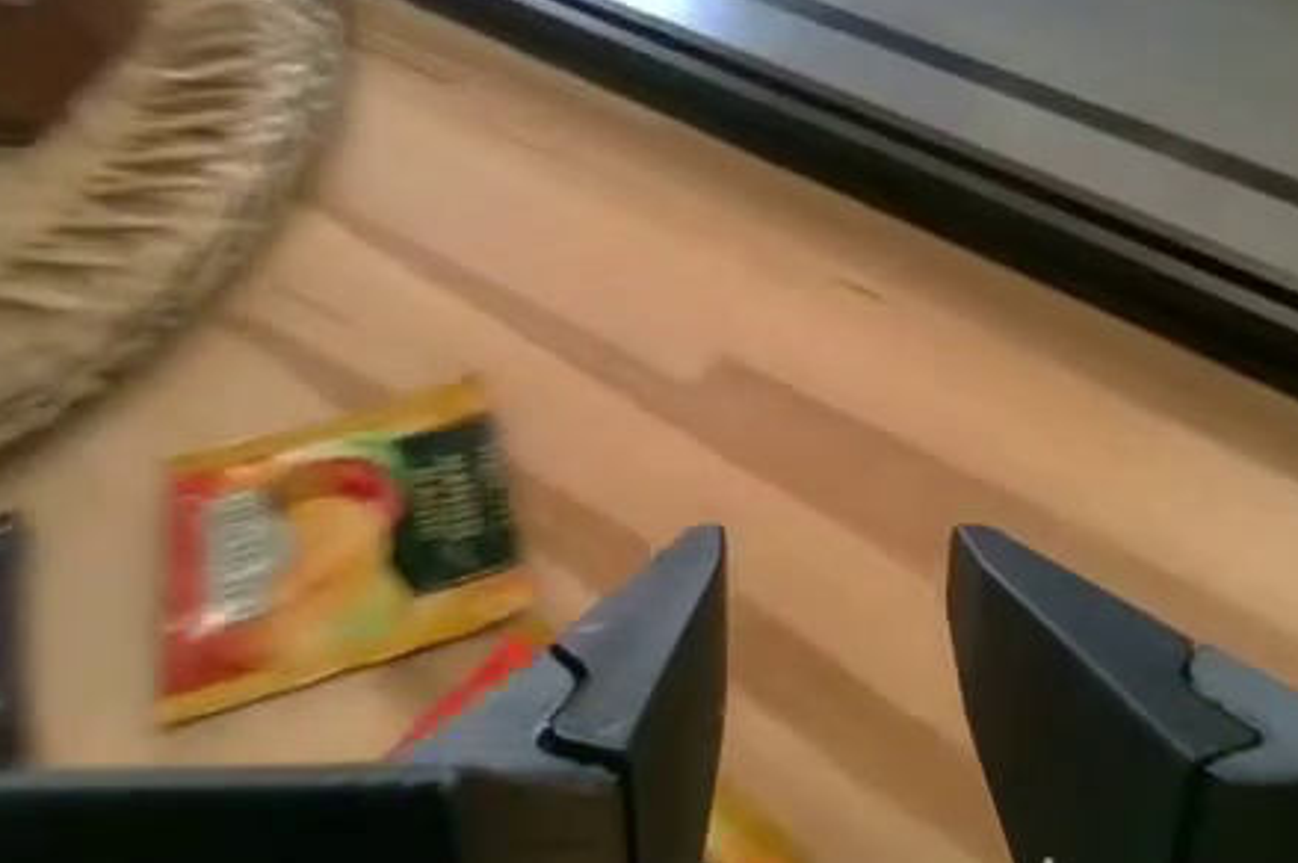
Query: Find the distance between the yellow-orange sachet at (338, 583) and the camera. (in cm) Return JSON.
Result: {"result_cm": 20.6}
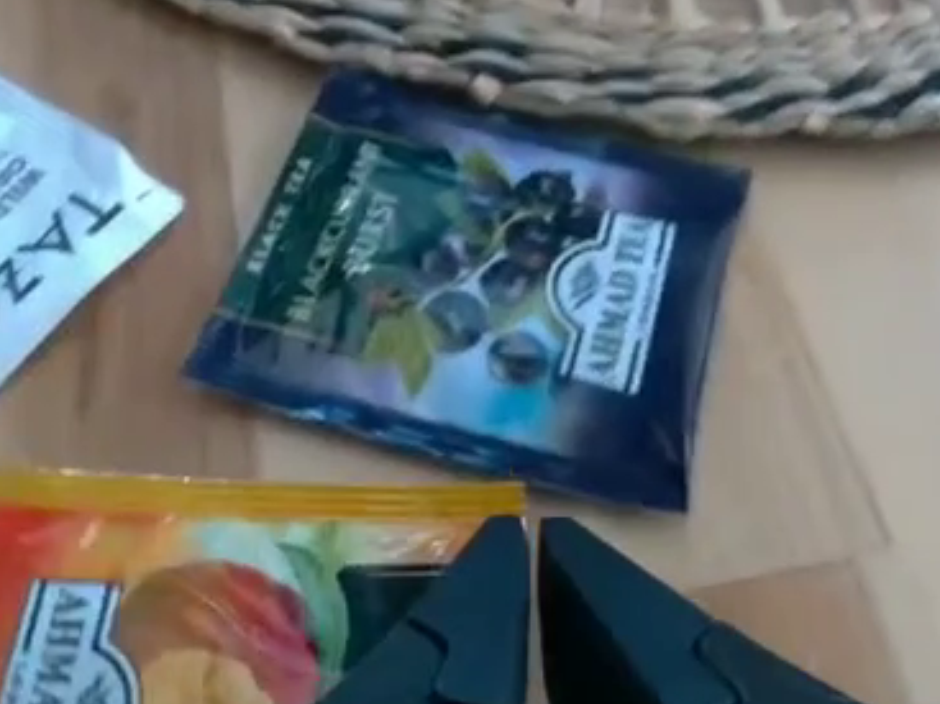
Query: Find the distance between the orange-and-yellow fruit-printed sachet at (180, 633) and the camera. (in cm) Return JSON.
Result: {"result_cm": 10.9}
